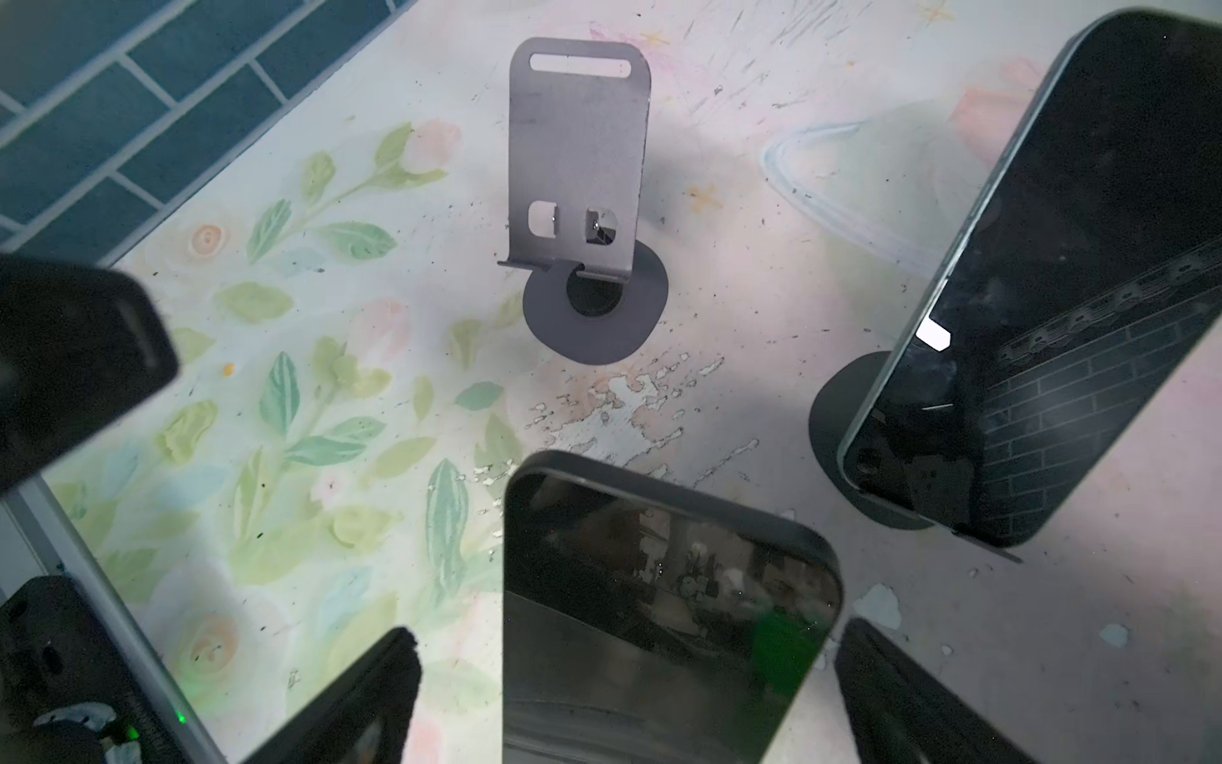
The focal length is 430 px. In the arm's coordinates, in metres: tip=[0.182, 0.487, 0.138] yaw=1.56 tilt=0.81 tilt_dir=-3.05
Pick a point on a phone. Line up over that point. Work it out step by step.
Phone: at (672, 595)
Going straight down, the gripper lands at: (617, 643)
Offset right in the image ≈ 0.013 m
Offset up in the image ≈ 0.010 m
Image right, in the arm's axes = (cos(yaw), sin(yaw)) = (cos(1.56), sin(1.56)) = (0.011, 1.000)
Image up, in the arm's axes = (-sin(yaw), cos(yaw)) = (-1.000, 0.011)
Move = offset right · image right + offset up · image up = 0.013 · (0.011, 1.000) + 0.010 · (-1.000, 0.011) = (-0.010, 0.013) m
Goal = tip + move = (0.182, 0.487) + (-0.010, 0.013) = (0.172, 0.500) m
Distance to move = √((-0.010)² + 0.013²) = 0.016 m
Lined up before moving (within 0.02 m)? 0.016 < 0.02, so yes
